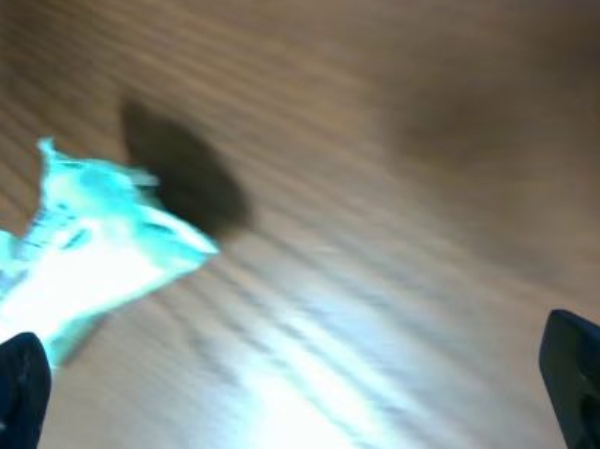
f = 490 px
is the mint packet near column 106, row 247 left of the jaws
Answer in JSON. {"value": true}
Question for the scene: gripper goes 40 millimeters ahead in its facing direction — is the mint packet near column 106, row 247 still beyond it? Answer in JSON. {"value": true}
